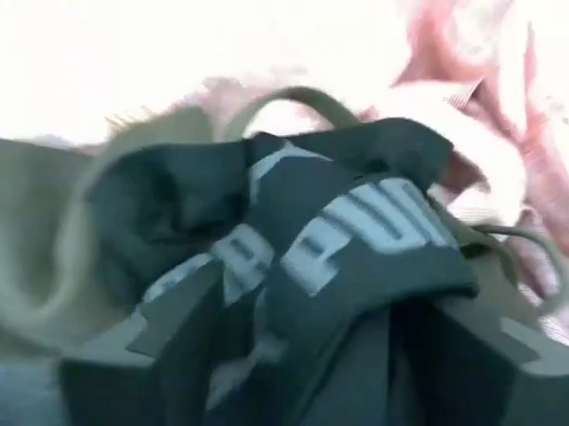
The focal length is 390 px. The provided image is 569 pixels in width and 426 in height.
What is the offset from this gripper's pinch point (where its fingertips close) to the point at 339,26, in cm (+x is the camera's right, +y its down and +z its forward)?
(3.1, -14.8, 15.6)

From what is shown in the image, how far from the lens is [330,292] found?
7.8 centimetres

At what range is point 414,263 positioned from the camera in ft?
0.262

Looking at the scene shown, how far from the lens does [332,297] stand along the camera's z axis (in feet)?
0.253

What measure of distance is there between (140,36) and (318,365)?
0.269 metres

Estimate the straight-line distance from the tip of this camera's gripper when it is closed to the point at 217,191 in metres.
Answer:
0.038

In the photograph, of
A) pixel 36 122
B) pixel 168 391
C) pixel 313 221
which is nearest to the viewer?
pixel 168 391

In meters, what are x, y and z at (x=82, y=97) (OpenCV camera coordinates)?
(-0.142, -0.081, 0.263)

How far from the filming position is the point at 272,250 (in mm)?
96

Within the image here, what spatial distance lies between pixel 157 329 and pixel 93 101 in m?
0.248

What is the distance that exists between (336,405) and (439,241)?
41 mm

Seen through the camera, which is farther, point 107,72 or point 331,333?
point 107,72

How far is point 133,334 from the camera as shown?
0.064m

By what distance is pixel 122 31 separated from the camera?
0.871 feet

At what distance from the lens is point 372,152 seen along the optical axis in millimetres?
117

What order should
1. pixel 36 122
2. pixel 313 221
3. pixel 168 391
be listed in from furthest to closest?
pixel 36 122 → pixel 313 221 → pixel 168 391

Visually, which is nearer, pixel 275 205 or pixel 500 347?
pixel 500 347

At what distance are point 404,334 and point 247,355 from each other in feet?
0.127

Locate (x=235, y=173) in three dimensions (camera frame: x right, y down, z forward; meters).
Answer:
(-0.015, -0.012, 0.117)

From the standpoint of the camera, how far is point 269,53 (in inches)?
10.46

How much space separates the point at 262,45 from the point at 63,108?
0.479 ft

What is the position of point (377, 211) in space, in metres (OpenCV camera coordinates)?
(0.021, 0.000, 0.086)

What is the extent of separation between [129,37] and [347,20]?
0.501 feet

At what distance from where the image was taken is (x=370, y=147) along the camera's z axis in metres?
0.118

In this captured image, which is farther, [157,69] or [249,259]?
[157,69]

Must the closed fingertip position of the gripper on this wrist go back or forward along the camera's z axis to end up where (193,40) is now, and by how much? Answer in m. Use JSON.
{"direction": "forward", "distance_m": 0.158}

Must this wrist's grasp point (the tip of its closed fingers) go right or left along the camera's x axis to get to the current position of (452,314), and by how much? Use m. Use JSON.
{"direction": "right", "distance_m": 0.026}
